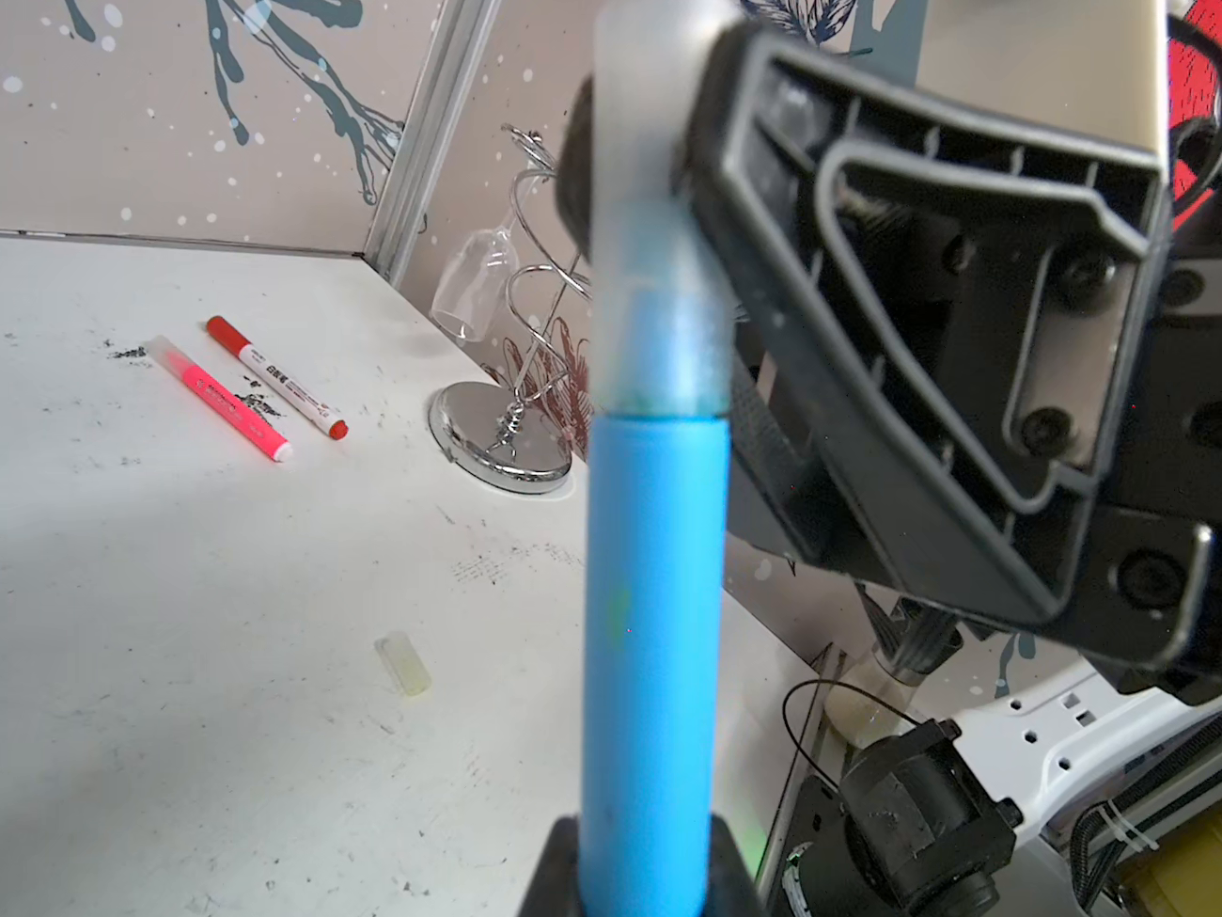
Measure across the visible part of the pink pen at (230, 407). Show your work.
Real size ≈ 14.0 cm
Opposite edges: (150, 341), (289, 456)
Apparent size = √((289 - 150)² + (456 - 341)²) = 180 px
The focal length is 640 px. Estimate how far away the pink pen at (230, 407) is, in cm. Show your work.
Depth = focal length · real size / apparent size = 640 · 14.0 / 180 = 49.8 cm
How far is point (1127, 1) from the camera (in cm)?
10.4
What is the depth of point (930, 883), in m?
0.329
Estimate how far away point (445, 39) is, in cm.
72.2
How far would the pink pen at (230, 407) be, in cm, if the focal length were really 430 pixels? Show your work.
Depth = focal length · real size / apparent size = 430 · 14.0 / 180 = 33.4 cm
